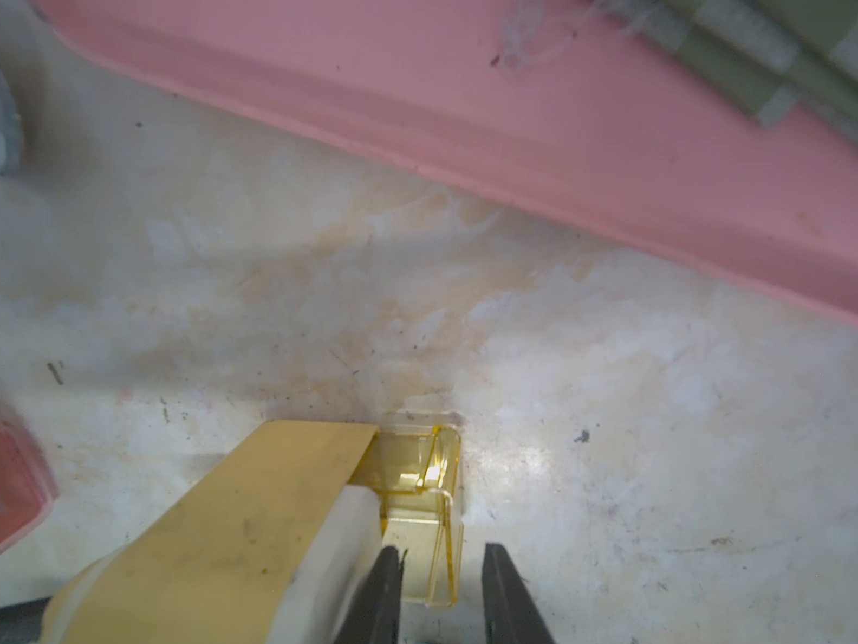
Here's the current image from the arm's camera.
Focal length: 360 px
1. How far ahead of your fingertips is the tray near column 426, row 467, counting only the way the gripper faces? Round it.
4 cm
